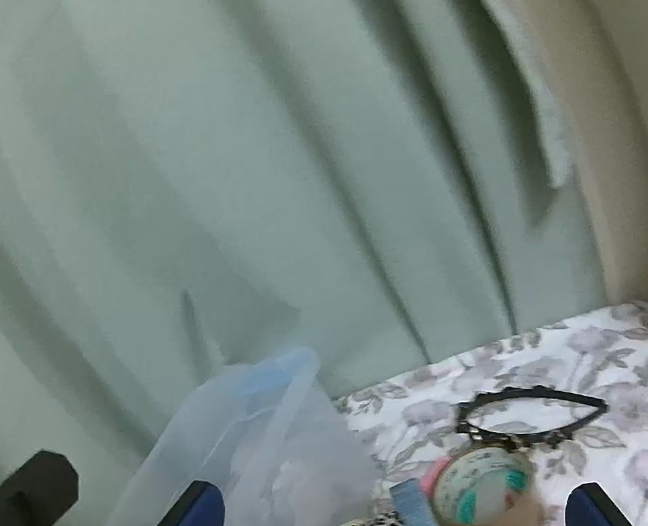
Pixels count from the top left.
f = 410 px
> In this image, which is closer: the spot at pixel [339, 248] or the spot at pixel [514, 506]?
the spot at pixel [514, 506]
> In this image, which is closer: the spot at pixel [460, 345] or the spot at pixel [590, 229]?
the spot at pixel [590, 229]
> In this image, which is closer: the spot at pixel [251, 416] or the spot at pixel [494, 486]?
the spot at pixel [494, 486]
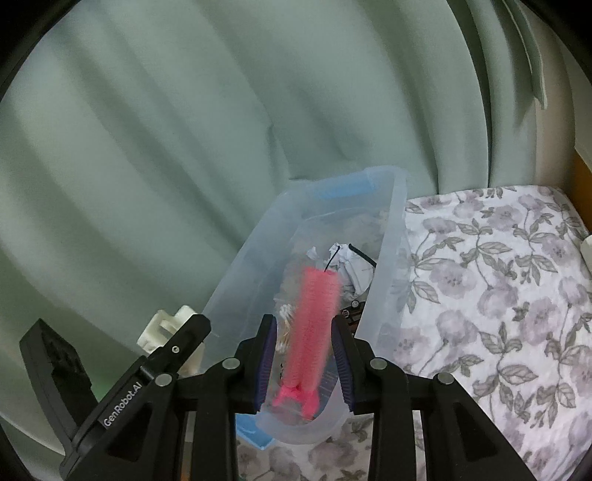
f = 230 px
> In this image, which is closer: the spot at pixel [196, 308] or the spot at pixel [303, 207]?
the spot at pixel [303, 207]
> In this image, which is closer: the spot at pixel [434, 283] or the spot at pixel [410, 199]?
the spot at pixel [434, 283]
